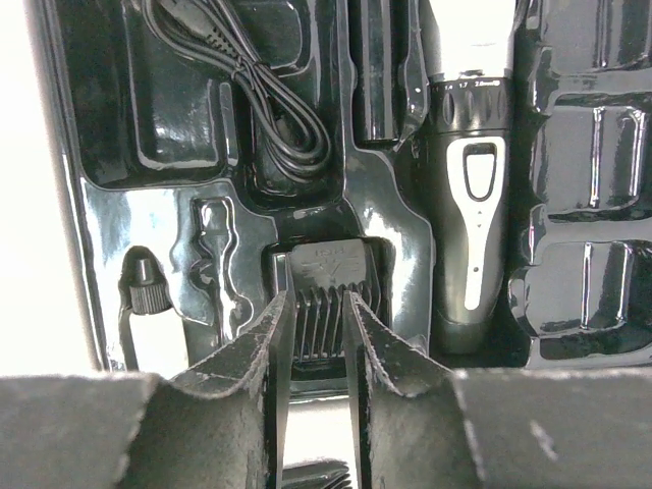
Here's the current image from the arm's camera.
If the robot kept only the right half of the image, would the clipper at (474, 204) still be visible?
[A] yes
[B] no
[A] yes
If the image is turned a quarter turn clockwise, does the comb guard at (324, 270) end up lower or higher than the small capped bottle at (145, 285)?
[A] higher
[B] lower
[B] lower
If the comb guard at (324, 270) started tipping sideways toward the small capped bottle at (145, 285), which side of the comb guard at (324, 270), left or right as the camera sees it, would need a brace?
[A] right
[B] left
[B] left
